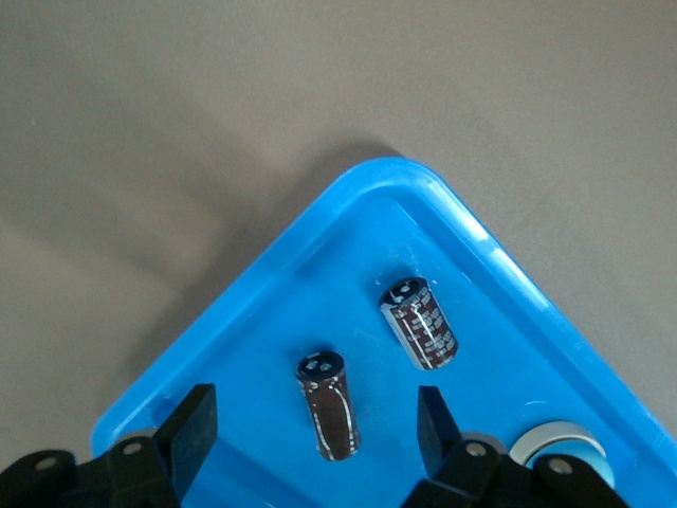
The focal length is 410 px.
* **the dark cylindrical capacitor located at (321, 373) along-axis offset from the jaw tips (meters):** 0.075
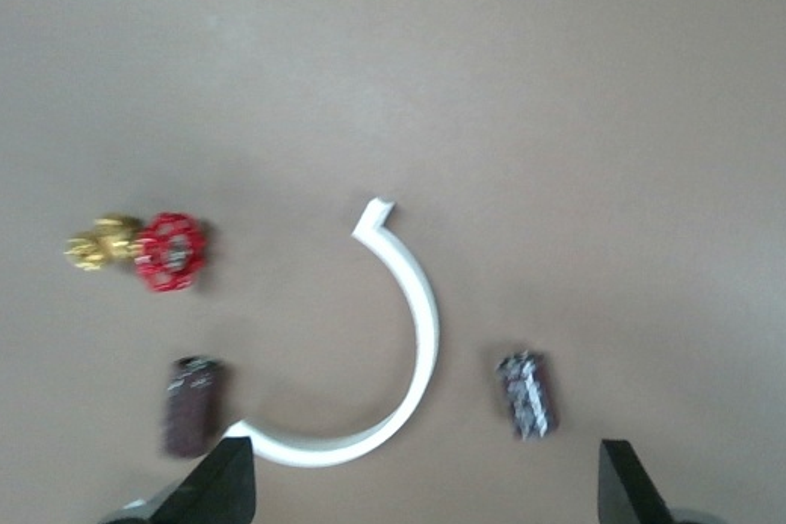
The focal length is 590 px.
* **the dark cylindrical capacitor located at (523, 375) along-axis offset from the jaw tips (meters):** 0.197
